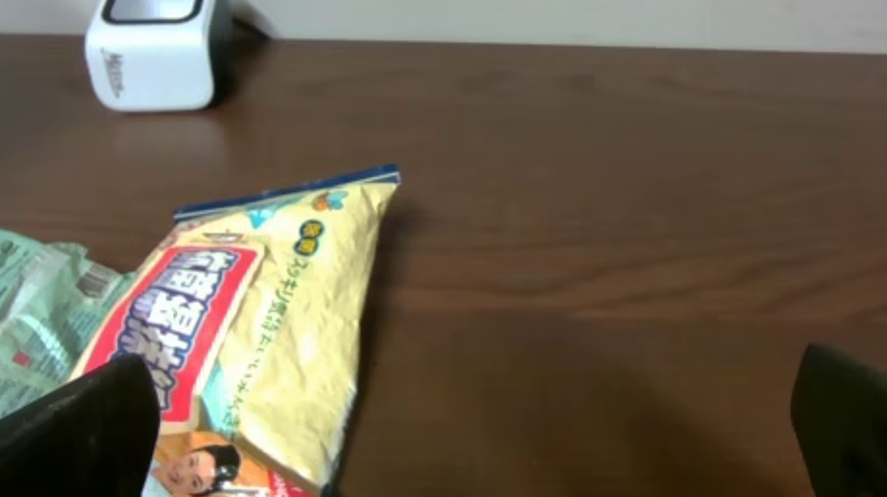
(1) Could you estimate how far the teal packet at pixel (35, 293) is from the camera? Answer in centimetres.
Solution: 26.6 centimetres.
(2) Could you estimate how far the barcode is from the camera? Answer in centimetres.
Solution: 29.3 centimetres.
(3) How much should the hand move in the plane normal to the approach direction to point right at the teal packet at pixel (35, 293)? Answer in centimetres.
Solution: Left 18.5 centimetres; down 8.2 centimetres.
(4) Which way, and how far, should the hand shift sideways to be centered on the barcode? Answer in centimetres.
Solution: Left 17.5 centimetres.
